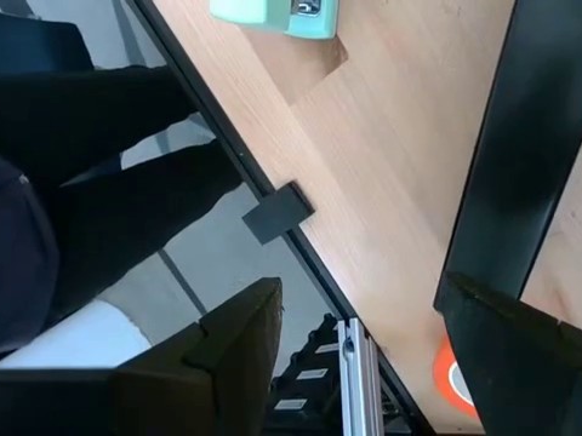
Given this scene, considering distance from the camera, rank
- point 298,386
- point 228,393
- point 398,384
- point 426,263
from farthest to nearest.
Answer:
point 298,386, point 398,384, point 426,263, point 228,393

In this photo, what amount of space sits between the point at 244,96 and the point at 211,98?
2.9 centimetres

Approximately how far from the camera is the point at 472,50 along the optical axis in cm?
15.7

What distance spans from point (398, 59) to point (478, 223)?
0.087 m

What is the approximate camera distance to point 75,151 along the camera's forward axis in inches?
23.45

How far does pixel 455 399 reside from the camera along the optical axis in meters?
0.214

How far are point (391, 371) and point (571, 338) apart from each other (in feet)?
0.743

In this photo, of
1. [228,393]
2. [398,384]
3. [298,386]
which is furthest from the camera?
[298,386]

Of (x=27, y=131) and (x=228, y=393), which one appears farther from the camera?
(x=27, y=131)

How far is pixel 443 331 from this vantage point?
0.229 meters

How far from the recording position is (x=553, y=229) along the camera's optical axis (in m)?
0.168

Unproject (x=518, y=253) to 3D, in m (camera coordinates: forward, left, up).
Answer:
(0.130, -0.079, -0.012)

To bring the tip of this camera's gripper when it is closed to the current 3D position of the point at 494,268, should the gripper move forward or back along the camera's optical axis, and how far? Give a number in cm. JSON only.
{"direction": "forward", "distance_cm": 2.9}

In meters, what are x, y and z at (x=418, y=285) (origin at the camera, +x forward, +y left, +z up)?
(0.224, -0.075, -0.039)

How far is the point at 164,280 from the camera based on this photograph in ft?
6.257

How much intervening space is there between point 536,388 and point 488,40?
14.0 centimetres

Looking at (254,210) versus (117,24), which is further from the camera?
(117,24)

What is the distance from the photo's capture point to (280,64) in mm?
212

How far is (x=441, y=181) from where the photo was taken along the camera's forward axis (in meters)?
0.189

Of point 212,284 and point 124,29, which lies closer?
point 124,29

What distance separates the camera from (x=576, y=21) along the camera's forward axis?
0.333 ft

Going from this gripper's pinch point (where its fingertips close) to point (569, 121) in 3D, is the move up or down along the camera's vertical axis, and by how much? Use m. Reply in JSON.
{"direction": "up", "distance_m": 0.048}

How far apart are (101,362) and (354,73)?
2214 mm

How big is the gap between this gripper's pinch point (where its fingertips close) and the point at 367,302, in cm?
15.2

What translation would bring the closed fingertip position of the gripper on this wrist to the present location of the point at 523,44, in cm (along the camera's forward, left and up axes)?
(0.2, -4.8, 7.1)

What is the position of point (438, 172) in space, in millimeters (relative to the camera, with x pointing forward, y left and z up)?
(188, -73, 22)

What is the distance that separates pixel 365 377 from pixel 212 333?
0.706 ft
